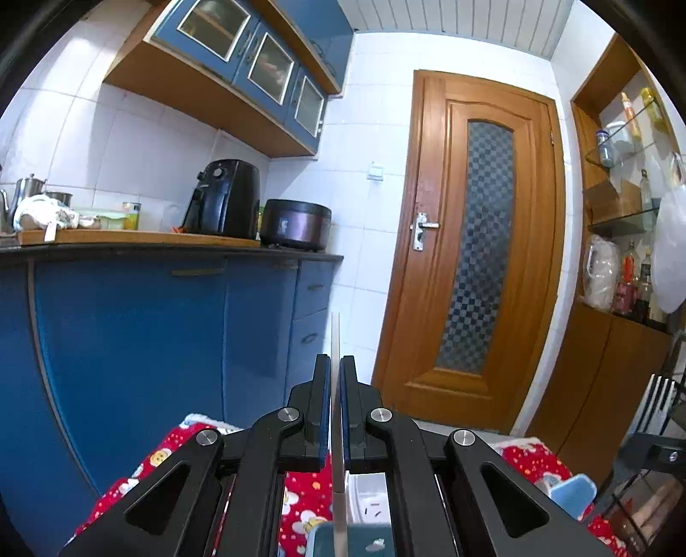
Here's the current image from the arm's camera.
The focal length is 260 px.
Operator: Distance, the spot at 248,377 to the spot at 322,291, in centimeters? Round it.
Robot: Somewhere around 58 centimeters.
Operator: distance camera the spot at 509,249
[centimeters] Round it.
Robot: 106 centimeters.
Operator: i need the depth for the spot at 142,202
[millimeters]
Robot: The camera is 725 millimeters from the spot at 142,202.
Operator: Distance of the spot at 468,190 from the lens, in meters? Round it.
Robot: 1.08 meters from the camera.
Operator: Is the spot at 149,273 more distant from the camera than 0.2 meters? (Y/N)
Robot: Y.
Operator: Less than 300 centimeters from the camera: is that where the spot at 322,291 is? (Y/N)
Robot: Y.
